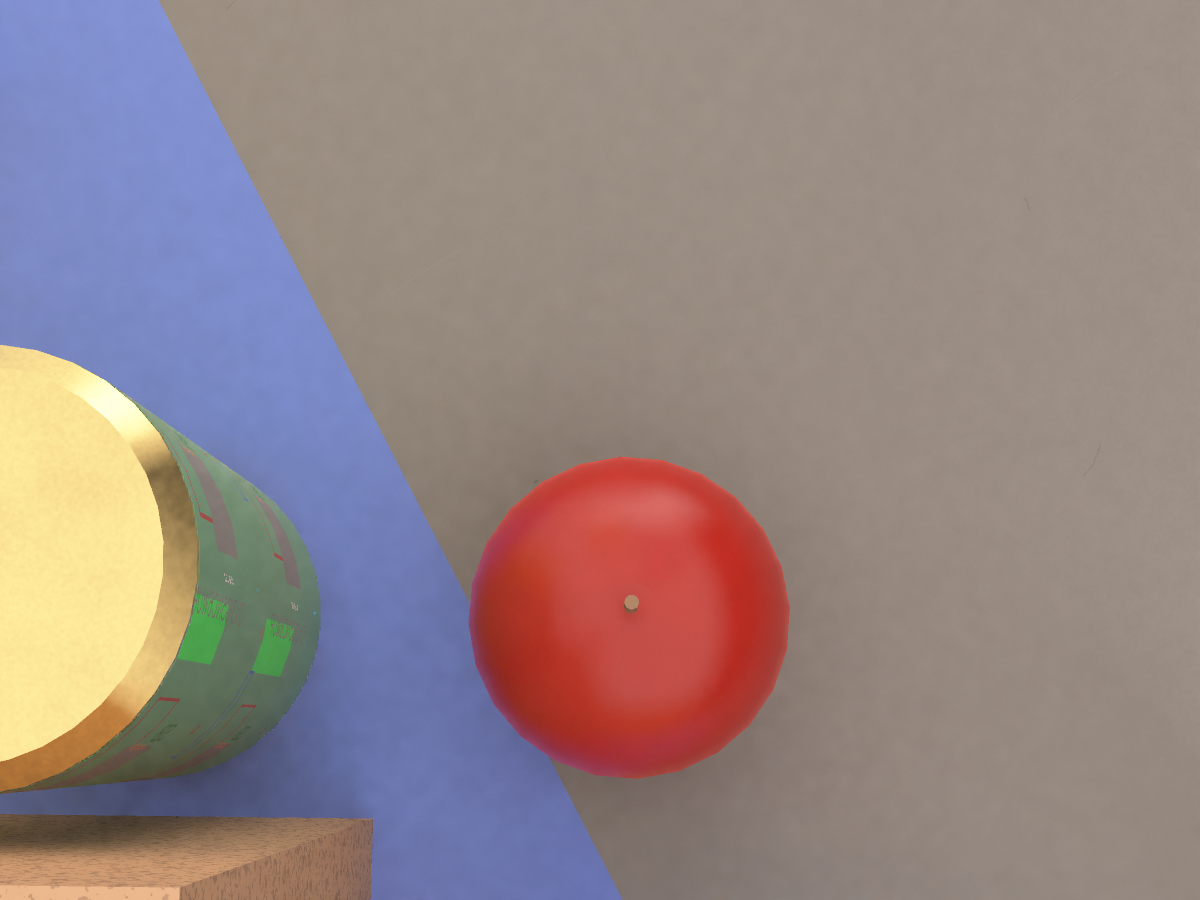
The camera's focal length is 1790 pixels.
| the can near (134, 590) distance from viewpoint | 256 millimetres |
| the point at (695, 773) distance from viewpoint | 372 millimetres |
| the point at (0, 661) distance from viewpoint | 254 millimetres |
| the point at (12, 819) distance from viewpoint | 349 millimetres |
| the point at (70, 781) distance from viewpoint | 274 millimetres |
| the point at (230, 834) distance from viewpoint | 307 millimetres |
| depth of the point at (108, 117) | 394 millimetres |
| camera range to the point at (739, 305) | 387 millimetres |
